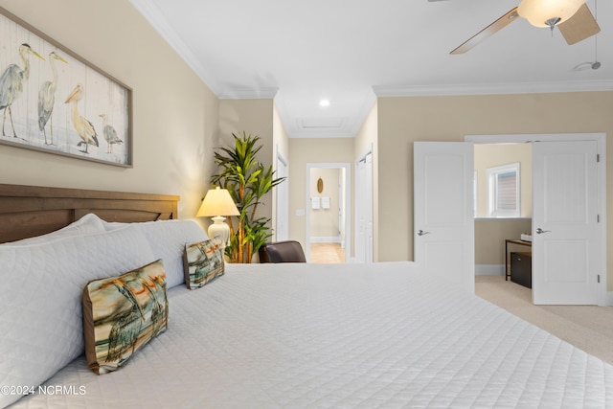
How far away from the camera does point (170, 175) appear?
2510mm

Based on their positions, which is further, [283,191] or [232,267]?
[283,191]

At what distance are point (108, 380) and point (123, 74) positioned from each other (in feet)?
6.07

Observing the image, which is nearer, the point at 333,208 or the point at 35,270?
the point at 35,270

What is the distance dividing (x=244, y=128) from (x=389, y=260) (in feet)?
8.26

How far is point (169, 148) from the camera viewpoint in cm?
248

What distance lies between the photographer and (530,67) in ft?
10.3

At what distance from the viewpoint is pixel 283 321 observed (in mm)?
1146

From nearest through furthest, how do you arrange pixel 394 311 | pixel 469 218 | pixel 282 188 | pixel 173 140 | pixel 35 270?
pixel 35 270
pixel 394 311
pixel 173 140
pixel 469 218
pixel 282 188

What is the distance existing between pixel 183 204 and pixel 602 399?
2845 millimetres

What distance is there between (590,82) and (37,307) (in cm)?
519

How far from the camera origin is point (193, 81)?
3.00m

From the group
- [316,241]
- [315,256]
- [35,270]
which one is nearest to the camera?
[35,270]

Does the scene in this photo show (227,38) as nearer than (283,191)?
Yes

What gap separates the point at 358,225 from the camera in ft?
17.7

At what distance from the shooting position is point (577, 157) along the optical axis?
3.49 metres

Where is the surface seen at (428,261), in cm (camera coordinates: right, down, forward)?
(150, 70, 356)

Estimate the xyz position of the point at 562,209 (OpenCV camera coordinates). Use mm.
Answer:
(3097, 58, 3494)

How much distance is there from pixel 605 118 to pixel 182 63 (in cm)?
487

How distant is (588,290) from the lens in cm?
348

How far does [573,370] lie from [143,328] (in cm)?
124

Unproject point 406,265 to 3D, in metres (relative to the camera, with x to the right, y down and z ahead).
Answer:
(0.75, 0.46, 2.15)

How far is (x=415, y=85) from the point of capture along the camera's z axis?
3.58 metres
